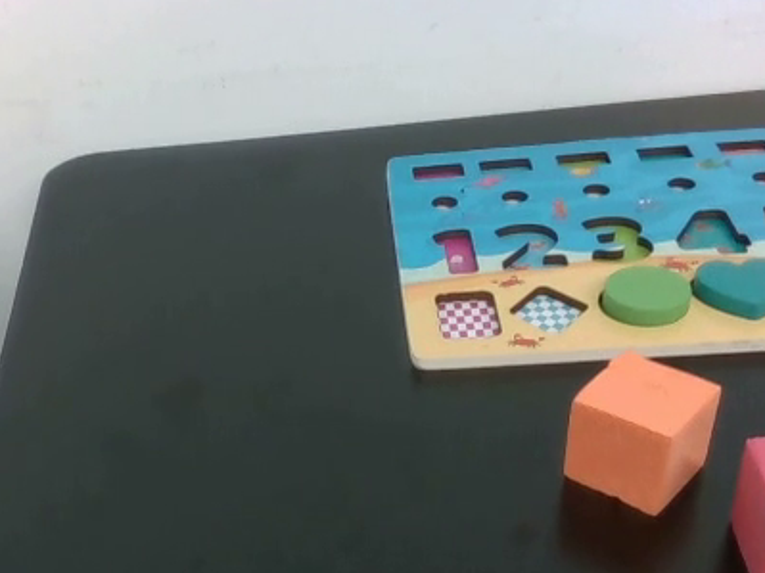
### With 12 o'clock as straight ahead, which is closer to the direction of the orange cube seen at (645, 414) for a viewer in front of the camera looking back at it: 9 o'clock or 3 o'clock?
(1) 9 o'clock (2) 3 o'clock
1

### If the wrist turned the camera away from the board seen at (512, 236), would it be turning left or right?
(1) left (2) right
1

